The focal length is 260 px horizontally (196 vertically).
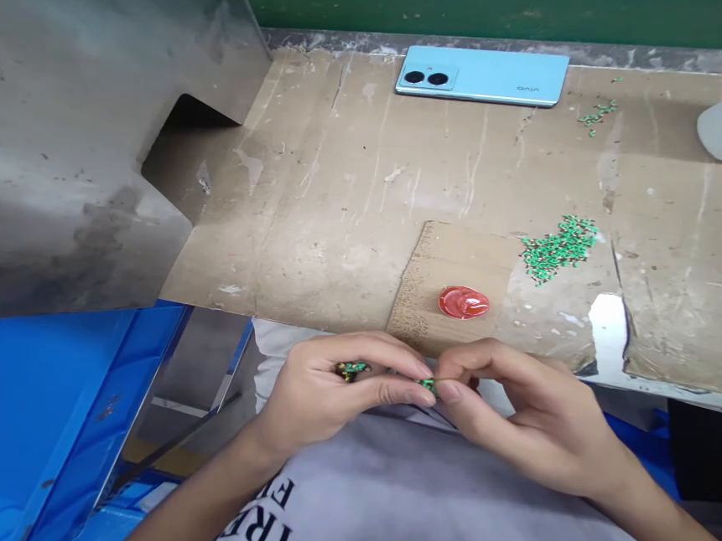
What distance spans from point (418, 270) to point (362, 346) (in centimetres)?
12.2

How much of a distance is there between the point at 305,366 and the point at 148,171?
33.3 cm

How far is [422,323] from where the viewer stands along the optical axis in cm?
24.3

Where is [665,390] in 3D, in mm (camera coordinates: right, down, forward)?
(250, 129, 230)

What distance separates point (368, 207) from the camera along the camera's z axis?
10.34 inches

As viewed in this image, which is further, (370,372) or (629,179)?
(629,179)

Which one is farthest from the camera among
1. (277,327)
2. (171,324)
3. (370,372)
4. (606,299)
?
(171,324)

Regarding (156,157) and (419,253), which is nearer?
(419,253)

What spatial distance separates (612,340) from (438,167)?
259 millimetres

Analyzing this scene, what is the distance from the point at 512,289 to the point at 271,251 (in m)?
0.234

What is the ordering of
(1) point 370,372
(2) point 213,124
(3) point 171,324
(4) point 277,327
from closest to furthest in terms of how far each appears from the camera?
(1) point 370,372, (2) point 213,124, (4) point 277,327, (3) point 171,324

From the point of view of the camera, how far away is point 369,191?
264mm

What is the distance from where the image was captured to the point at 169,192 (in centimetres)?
28.0

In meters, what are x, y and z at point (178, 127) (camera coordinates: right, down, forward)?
(-0.211, -0.220, 0.286)

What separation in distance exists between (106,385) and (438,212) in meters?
0.572

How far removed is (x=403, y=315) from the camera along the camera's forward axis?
0.245m

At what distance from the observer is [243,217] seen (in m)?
0.269

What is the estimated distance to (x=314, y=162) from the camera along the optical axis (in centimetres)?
27.0

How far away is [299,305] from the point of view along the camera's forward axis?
25.5cm

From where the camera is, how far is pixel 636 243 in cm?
24.3

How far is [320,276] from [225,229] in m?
0.122

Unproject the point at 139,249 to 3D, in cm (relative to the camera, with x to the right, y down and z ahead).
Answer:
(-19.6, -2.4, 22.5)

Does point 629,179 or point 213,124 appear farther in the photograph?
point 213,124
